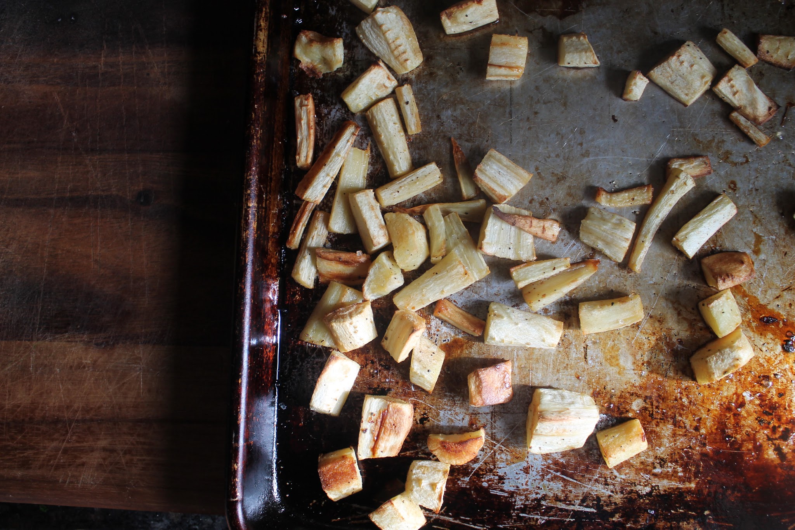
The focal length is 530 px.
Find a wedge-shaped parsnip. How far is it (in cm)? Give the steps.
Location: (659, 214)
Edge pixels: (630, 268), (683, 171)
Span in pixels = sqrt((683 - 630)**2 + (268 - 171)**2) = 111 px
True span ~ 6.0 cm
Depth = focal length * true span / span in pixels = 530 * 6.0 / 111 = 28.6 cm
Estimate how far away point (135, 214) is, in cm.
31.9
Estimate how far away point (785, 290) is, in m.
0.283
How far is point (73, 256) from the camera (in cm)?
32.3
